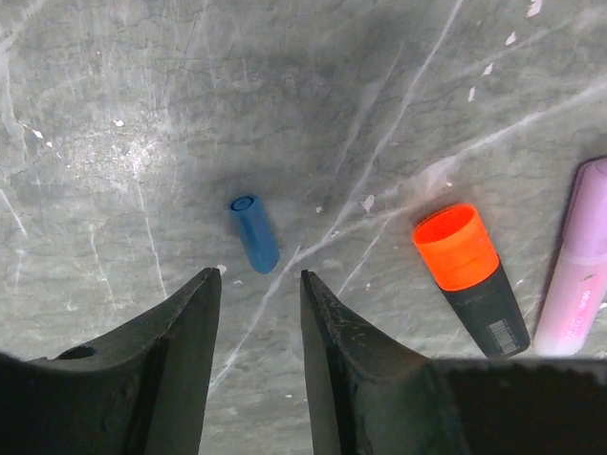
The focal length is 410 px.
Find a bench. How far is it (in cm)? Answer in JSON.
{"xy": [16, 111], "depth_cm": 13.0}
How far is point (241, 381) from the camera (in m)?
0.222
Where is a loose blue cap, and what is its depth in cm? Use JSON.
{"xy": [255, 233], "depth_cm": 15.6}
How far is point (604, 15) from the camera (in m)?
0.131
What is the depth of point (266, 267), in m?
0.166
